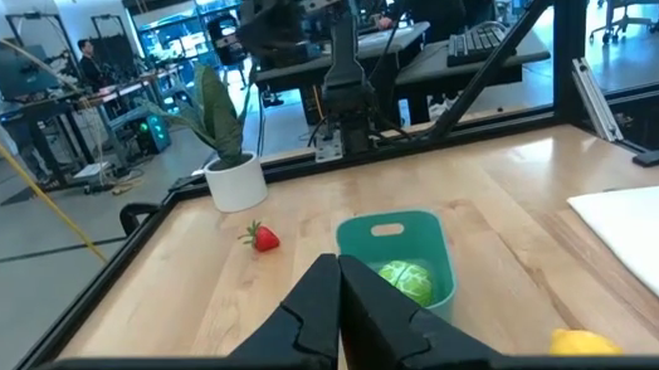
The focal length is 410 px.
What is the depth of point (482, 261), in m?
0.415
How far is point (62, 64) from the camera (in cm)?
401.9
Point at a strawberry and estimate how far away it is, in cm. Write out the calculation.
Pixel: (263, 239)
Edges: (247, 228), (270, 248)
Span in the image = sqrt((270 - 247)^2 + (248 - 228)^2) = 30 px
Physical span ≈ 4.0 cm
Distance from the camera = focal length * physical span / span in the image = 410 * 4.0 / 30 = 54.7 cm
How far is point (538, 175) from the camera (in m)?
0.550
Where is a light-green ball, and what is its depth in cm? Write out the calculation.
Pixel: (405, 274)
Edges: (389, 263), (431, 293)
Span in the image = sqrt((431 - 389)^2 + (293 - 263)^2) = 52 px
Physical span ≈ 4.4 cm
Distance from the camera = focal length * physical span / span in the image = 410 * 4.4 / 52 = 34.7 cm
